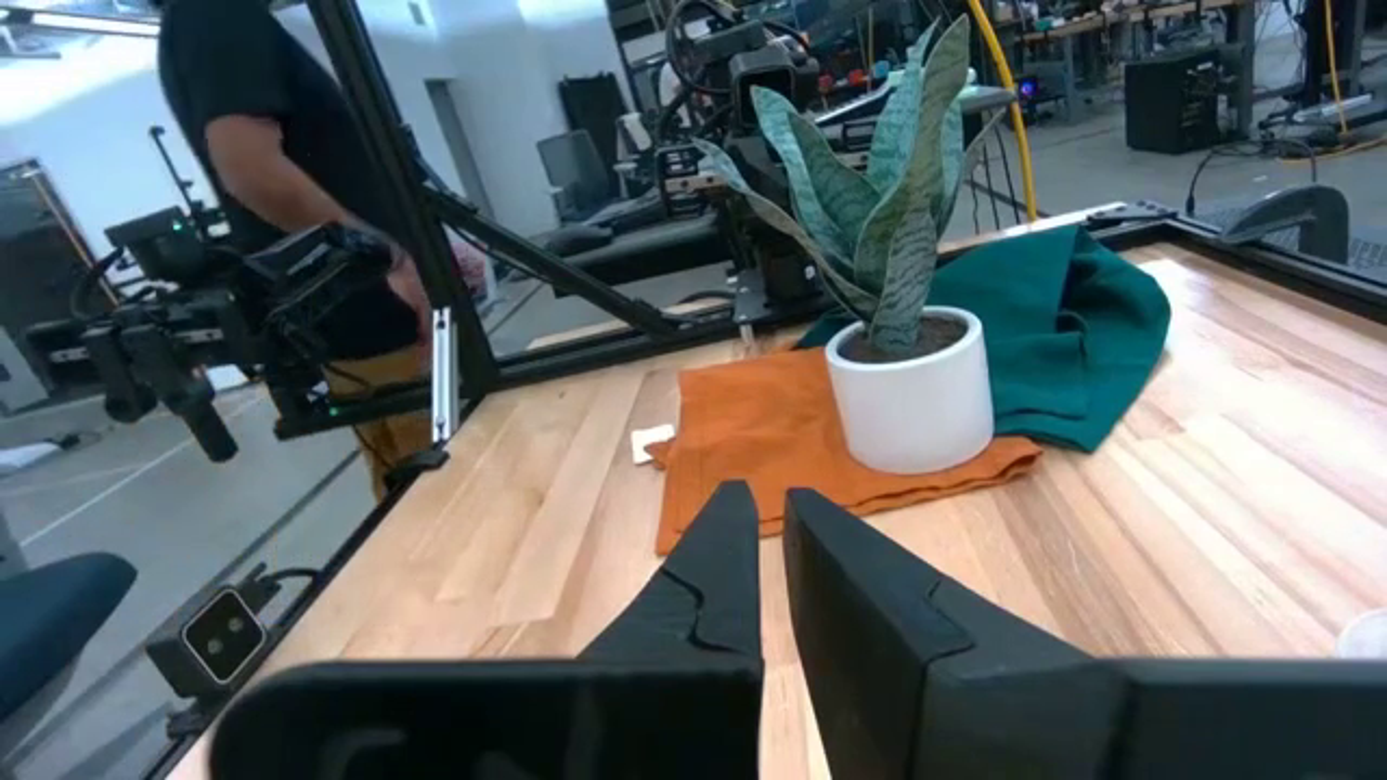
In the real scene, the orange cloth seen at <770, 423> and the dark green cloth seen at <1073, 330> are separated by 0.24 metres, point to point.
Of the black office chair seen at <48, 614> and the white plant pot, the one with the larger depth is the black office chair.
